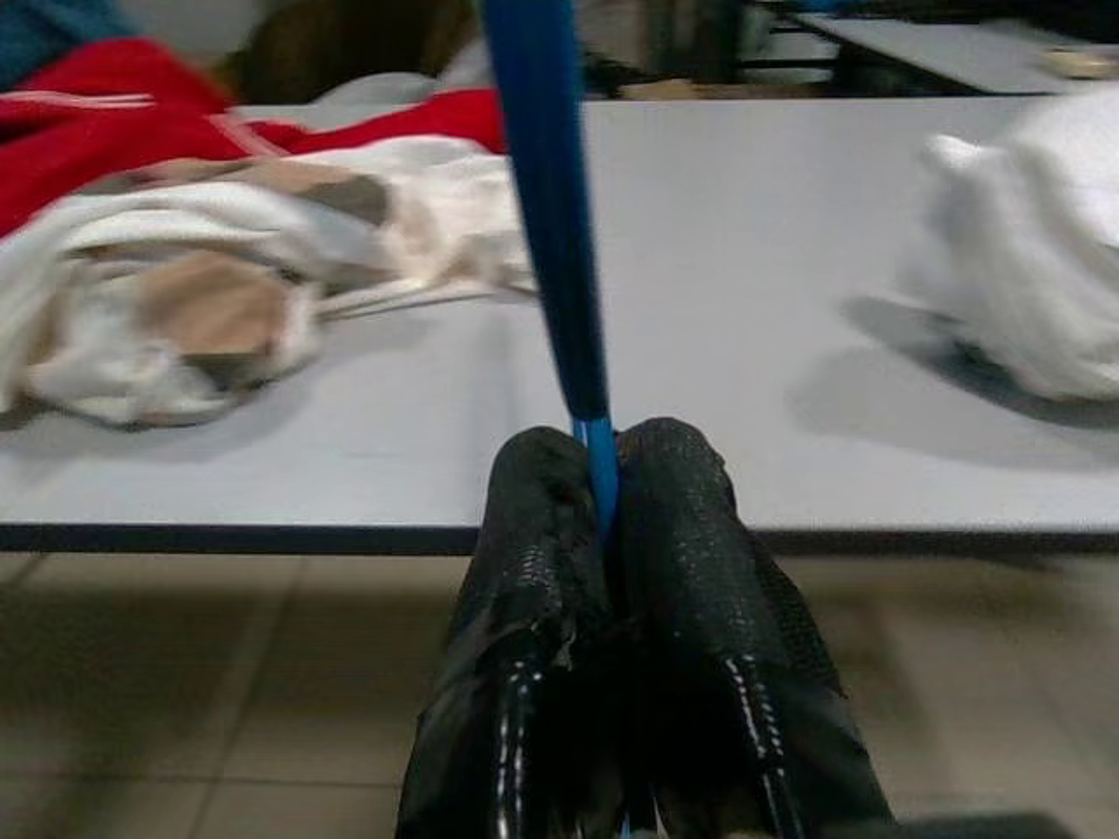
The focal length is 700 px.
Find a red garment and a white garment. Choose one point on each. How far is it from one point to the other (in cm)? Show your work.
Red garment: at (88, 109), depth ~ 40.6 cm
White garment: at (1016, 257), depth ~ 28.6 cm
Gap across the image ~ 47.7 cm
Depth gap = 40.6 - 28.6 = 12.0 cm
Total distance = sqrt(gap across the image**2 + depth gap**2) = sqrt(47.7**2 + 12.0**2) = 49.2 cm
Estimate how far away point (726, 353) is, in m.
0.34
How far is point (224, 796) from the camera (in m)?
0.81
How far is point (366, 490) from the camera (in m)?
0.26
